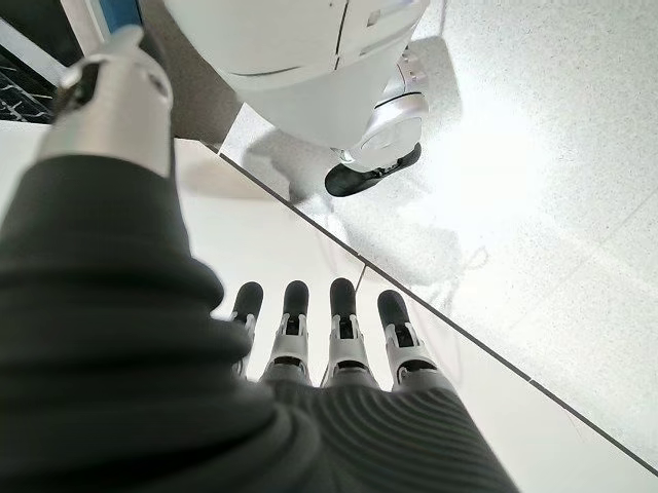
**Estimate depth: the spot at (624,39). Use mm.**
503

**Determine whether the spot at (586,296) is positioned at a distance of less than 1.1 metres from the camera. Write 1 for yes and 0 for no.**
1

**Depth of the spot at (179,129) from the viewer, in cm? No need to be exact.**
64

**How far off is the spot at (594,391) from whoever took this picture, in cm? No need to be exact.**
61

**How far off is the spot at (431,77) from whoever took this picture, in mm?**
566

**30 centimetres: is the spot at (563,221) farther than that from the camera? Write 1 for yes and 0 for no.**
1

